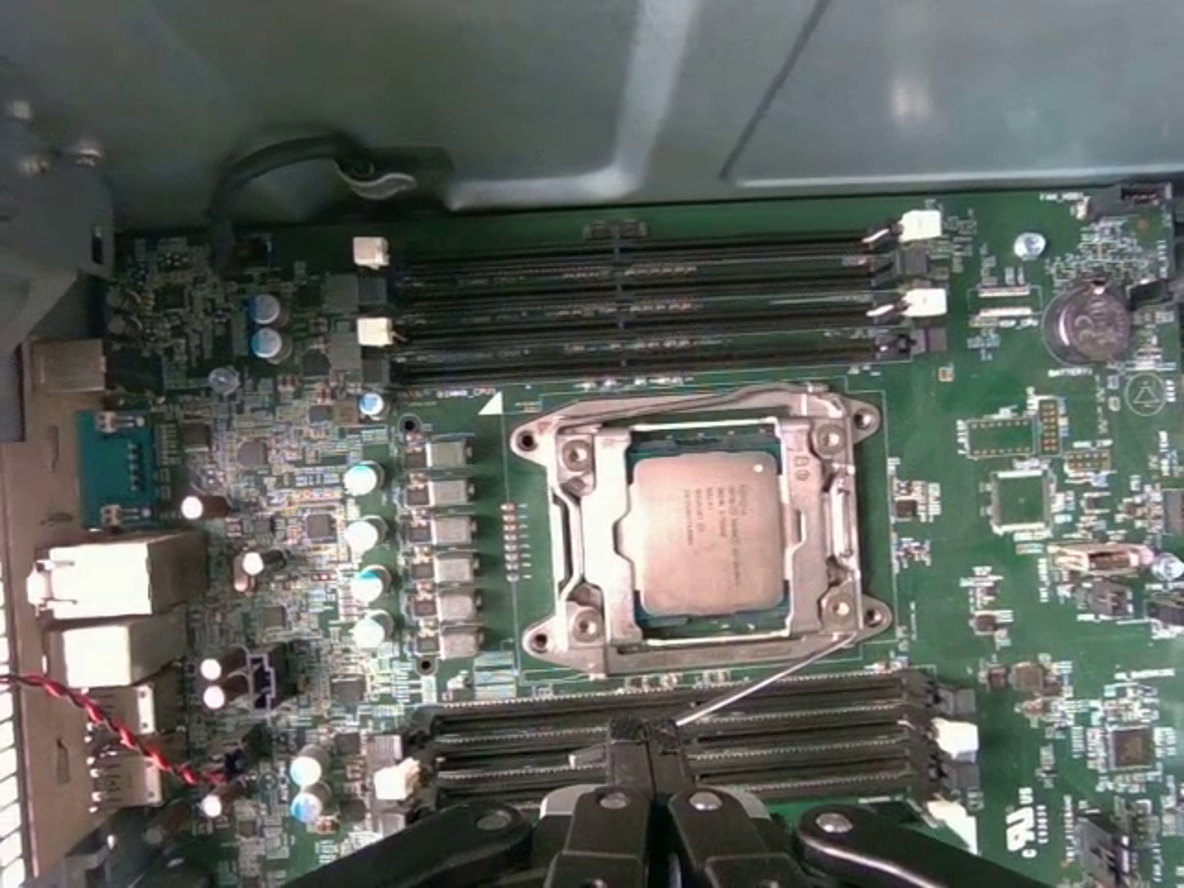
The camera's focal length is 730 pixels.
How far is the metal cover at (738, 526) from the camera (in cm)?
19.9
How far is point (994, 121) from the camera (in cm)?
16.7
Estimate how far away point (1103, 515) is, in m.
0.210
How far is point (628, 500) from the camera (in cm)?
19.6
